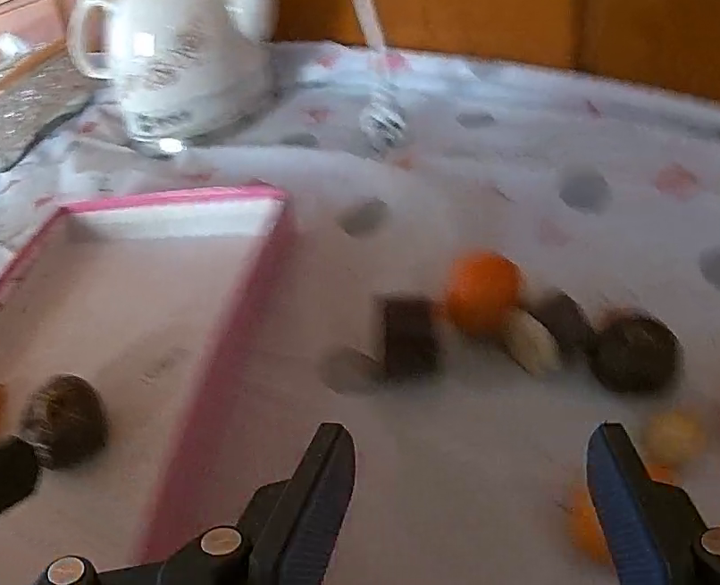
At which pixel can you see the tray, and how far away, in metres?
[219, 344], 0.232 metres

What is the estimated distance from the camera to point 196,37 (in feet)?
1.314

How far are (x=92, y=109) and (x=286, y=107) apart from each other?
0.296 meters

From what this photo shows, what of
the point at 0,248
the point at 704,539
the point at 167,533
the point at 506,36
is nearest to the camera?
the point at 704,539

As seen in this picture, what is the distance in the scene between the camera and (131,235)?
0.351 meters

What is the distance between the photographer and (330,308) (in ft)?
0.909

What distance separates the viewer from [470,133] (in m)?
0.397

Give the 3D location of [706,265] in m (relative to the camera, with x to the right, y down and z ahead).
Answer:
(0.194, -0.015, 0.267)

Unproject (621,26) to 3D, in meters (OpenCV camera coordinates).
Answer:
(0.204, -0.221, 0.374)

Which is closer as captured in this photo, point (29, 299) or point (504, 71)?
point (29, 299)

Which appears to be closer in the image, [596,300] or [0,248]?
[596,300]

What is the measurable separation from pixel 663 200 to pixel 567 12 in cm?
20.9

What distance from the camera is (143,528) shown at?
16.7cm

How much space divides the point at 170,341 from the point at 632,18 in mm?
409

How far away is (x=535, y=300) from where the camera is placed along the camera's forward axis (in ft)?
0.748

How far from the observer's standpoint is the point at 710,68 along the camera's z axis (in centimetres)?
35.3

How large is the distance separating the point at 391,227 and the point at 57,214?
241 millimetres

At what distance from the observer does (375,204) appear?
33.0 cm
